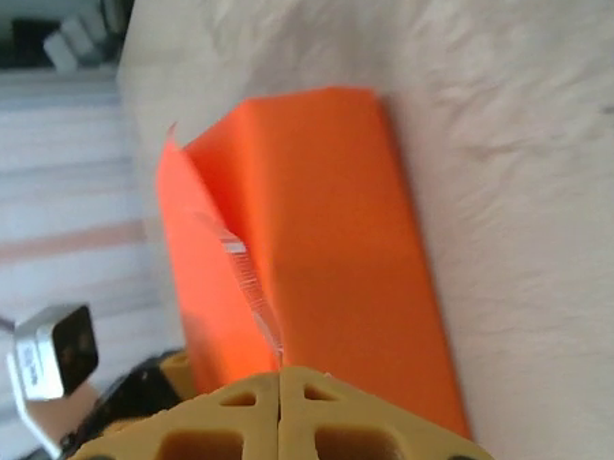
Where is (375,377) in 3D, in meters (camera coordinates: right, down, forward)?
(0.025, 0.053, 0.200)

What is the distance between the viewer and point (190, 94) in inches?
18.75

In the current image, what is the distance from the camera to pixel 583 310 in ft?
0.52

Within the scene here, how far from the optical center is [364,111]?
20.8 cm

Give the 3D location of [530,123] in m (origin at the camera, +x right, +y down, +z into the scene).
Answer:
(0.066, -0.032, 0.161)

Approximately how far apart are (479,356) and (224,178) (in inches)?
4.47

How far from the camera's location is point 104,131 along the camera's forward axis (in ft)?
2.75

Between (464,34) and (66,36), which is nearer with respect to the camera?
(464,34)

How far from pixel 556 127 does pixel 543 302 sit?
5.3 centimetres

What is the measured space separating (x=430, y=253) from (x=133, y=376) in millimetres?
216

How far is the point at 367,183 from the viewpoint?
8.07 inches

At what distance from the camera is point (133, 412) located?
324 millimetres

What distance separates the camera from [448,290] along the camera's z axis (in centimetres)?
20.8

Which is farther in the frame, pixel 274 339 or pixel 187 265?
pixel 187 265

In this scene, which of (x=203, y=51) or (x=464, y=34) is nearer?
(x=464, y=34)

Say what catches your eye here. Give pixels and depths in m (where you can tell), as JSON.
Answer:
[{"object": "paper", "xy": [325, 231], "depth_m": 0.195}, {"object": "clear tape strip", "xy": [250, 285]}]

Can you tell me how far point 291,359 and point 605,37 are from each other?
13.3 cm

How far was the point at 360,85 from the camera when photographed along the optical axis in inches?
9.28
